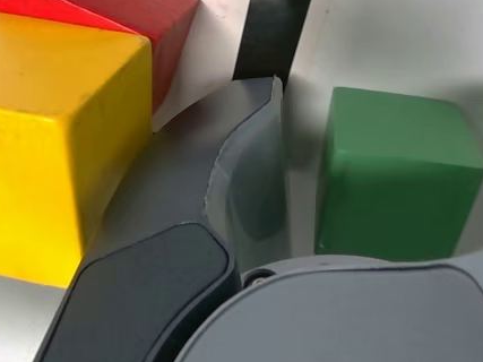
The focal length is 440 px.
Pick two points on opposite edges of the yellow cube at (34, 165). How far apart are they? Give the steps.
Real size ≈ 5.7 cm
Opposite edges: (34, 19), (34, 282)
Size in pixels = 282 - 19 = 263 px
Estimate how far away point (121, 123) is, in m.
0.093
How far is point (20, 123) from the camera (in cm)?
7.2
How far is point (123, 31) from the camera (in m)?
0.104
